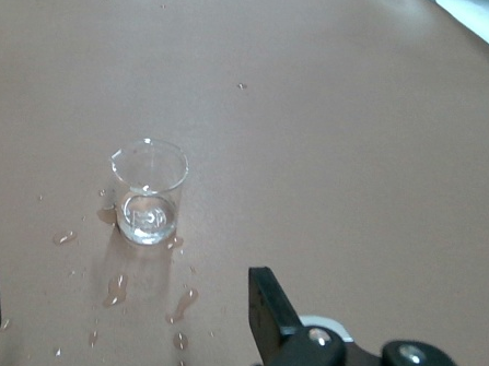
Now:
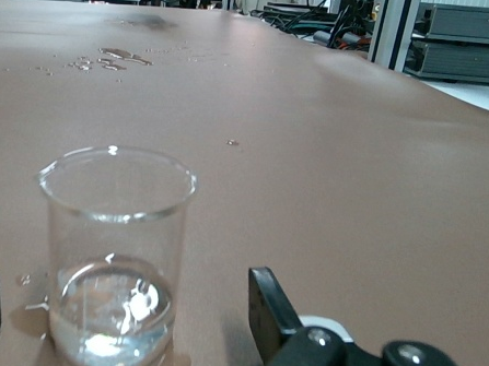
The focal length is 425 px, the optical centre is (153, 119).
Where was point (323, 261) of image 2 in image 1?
[272, 191]
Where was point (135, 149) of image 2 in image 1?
[169, 91]
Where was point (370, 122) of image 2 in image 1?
[365, 62]
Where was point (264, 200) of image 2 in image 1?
[250, 142]
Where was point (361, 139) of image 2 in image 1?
[348, 82]
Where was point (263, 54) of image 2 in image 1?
out of view
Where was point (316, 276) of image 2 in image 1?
[264, 200]
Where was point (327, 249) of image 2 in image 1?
[278, 182]
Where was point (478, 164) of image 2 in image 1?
[430, 112]
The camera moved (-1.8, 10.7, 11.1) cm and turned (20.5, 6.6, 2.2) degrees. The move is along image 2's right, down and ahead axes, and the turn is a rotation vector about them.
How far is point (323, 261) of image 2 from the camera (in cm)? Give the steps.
In image 1: (272, 191)
Lens distortion: small
Corrected for the turn = (272, 191) rotated by (-20.5, -6.6, -2.2) degrees = (239, 356)
Parallax in y = 356 - 261 = 95 px
Pixels from centre = 356 - 119 = 237 px
Depth = (focal length * move down - pixels from centre * move ahead) / parallax = (425 * 10.7 - 237 * 11.1) / 95 = (4547.5 - 2630.7) / 95 = 1916.8 / 95 = 20.2 cm
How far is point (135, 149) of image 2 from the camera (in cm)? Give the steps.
In image 1: (169, 91)
Lens distortion: small
Corrected for the turn = (169, 91) rotated by (-20.5, -6.6, -2.2) degrees = (121, 247)
Parallax in y = 247 - 149 = 98 px
Pixels from centre = 247 - 119 = 128 px
Depth = (focal length * move down - pixels from centre * move ahead) / parallax = (425 * 10.7 - 128 * 11.1) / 98 = (4547.5 - 1420.8) / 98 = 3126.7 / 98 = 31.9 cm
